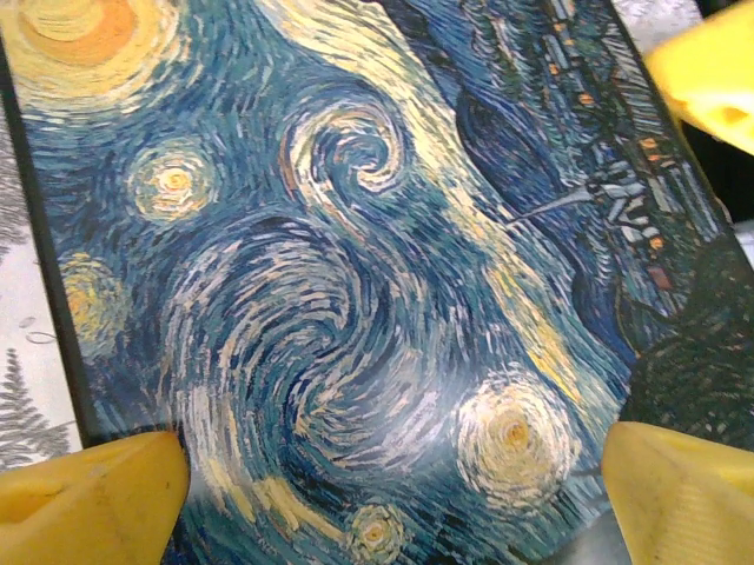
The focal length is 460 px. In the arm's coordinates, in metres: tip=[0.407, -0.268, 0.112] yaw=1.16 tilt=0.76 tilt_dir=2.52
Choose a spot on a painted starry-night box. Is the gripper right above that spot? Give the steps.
Painted starry-night box: at (385, 247)
Spot straight below the gripper: (382, 448)
Error right in the picture ≈ 0.002 m
Error up in the picture ≈ 0.046 m
Picture right, in the arm's axes = (cos(yaw), sin(yaw)) = (cos(1.16), sin(1.16)) = (0.399, 0.917)
Picture up, in the arm's axes = (-sin(yaw), cos(yaw)) = (-0.917, 0.399)
Move = error right × picture right + error up × picture up = 0.002 × (0.399, 0.917) + 0.046 × (-0.917, 0.399) = (-0.041, 0.020) m
Goal = tip + move = (0.407, -0.268) + (-0.041, 0.020) = (0.366, -0.248) m
Length of the move = √((-0.041)² + 0.020²) = 0.046 m
Lined up (within 0.02 m)? 0.046 ≥ 0.02, so no
